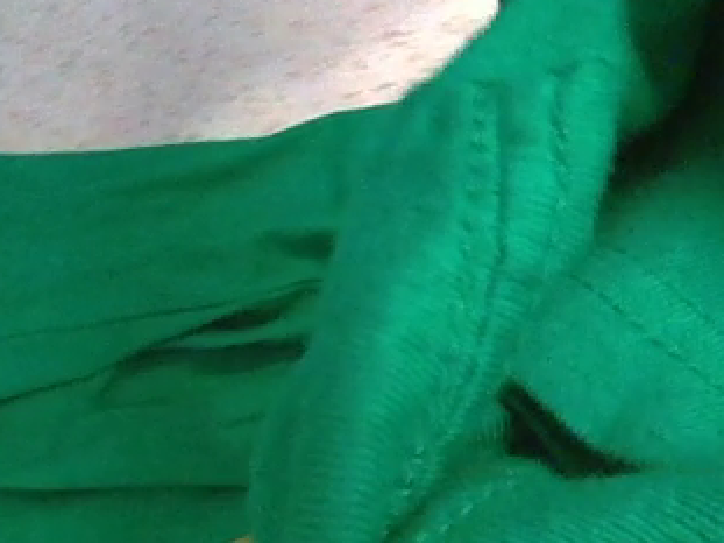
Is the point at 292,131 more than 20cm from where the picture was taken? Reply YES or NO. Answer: YES
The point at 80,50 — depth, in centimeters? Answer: around 41.3cm
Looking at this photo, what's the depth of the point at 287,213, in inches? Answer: around 14.2in
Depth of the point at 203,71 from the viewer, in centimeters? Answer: around 40.0cm
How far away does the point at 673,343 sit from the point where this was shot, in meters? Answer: around 0.079m
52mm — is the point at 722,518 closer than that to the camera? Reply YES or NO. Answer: NO
